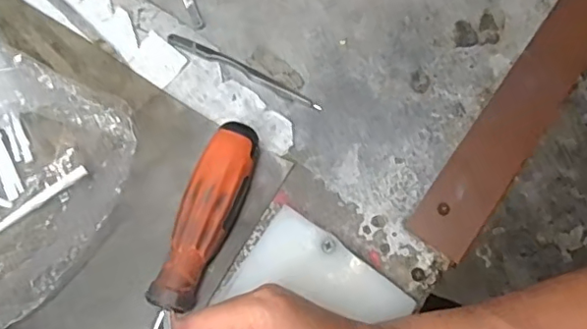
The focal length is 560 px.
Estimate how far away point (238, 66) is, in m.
0.361
